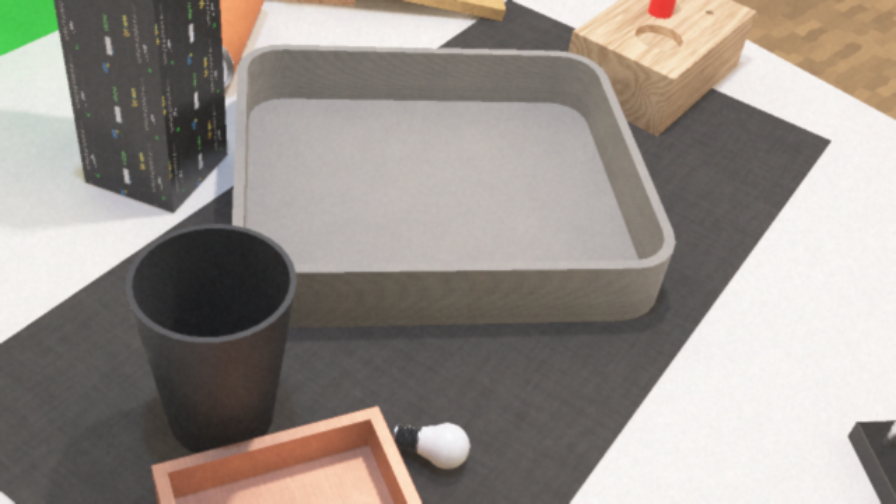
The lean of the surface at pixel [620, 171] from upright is 0 degrees.
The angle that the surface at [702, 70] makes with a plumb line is 0 degrees.
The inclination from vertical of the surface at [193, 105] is 0 degrees.
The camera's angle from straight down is 47 degrees.
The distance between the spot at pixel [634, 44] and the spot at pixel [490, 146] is 6 inches.
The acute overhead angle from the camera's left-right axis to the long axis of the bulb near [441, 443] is 11 degrees.
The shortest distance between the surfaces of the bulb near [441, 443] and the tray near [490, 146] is 3 inches.
